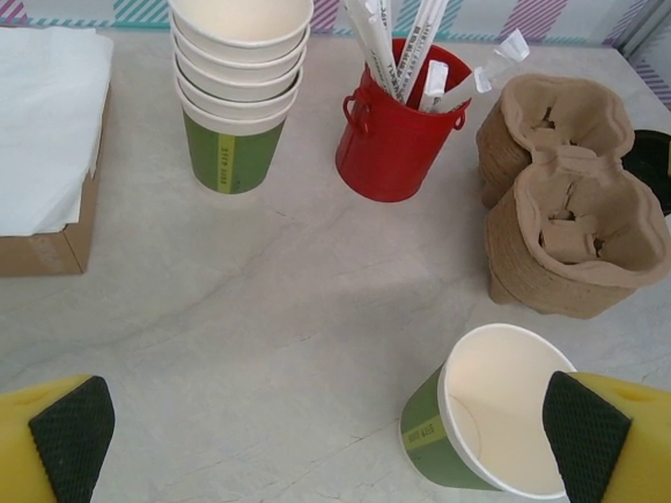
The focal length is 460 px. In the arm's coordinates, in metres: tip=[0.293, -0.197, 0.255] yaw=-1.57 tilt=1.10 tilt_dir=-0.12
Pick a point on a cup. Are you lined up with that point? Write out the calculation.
Cup: at (429, 443)
Going straight down, the gripper lands: below the image
Error right in the image ≈ 0.103 m
Error up in the image ≈ 0.027 m
Image right, in the arm's axes = (cos(yaw), sin(yaw)) = (cos(-1.57), sin(-1.57)) = (0.001, -1.000)
Image up, in the arm's axes = (-sin(yaw), cos(yaw)) = (1.000, 0.001)
Move = error right * image right + error up * image up = 0.103 * (0.001, -1.000) + 0.027 * (1.000, 0.001) = (0.027, -0.103) m
Target = tip + move = (0.293, -0.197) + (0.027, -0.103) = (0.320, -0.300) m
Length of the move = sqrt(0.027^2 + (-0.103)^2) = 0.106 m
Lined up (within 0.02 m)? 0.106 >= 0.02, so no
